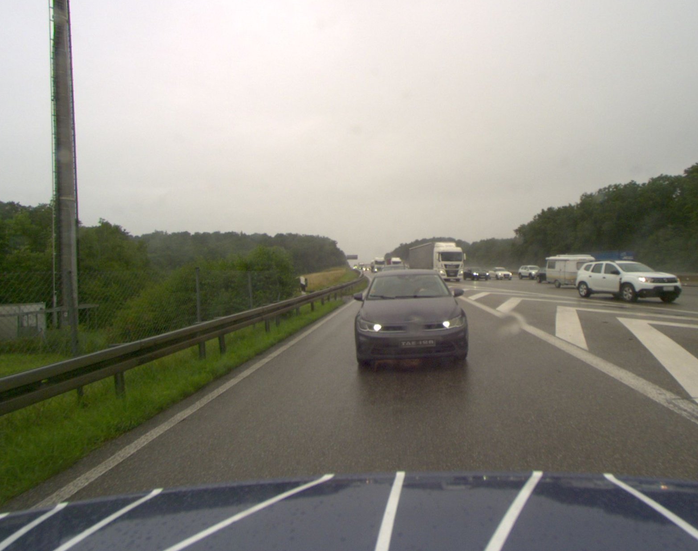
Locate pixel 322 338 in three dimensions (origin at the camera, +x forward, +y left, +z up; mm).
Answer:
(10038, 543, -1520)

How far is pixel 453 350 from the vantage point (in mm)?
6089

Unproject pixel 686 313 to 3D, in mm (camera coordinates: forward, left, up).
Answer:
(10630, -9914, -1133)

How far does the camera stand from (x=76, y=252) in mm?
40245

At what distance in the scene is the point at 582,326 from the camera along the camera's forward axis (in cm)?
897

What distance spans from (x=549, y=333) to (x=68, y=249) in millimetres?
42664

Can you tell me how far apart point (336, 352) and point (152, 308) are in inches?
526

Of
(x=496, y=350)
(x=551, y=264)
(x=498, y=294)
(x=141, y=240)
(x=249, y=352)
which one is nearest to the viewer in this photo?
(x=496, y=350)

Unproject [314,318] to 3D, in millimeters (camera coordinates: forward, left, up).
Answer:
(13455, 991, -1390)

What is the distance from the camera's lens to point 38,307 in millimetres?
36717

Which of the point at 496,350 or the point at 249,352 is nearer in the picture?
the point at 496,350

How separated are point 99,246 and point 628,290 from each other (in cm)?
5960

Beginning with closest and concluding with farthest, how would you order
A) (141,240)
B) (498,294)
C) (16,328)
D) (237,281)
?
(237,281)
(498,294)
(16,328)
(141,240)

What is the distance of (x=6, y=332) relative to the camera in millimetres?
34922

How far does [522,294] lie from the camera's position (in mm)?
19586

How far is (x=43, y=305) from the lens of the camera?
3711 centimetres

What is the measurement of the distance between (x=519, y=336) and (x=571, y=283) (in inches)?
418

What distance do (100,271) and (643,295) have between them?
58888 mm

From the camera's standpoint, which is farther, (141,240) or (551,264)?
(141,240)

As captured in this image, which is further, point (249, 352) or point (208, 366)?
point (249, 352)

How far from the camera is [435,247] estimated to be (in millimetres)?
42229

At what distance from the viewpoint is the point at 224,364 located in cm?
729

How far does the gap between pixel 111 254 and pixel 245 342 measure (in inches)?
2246
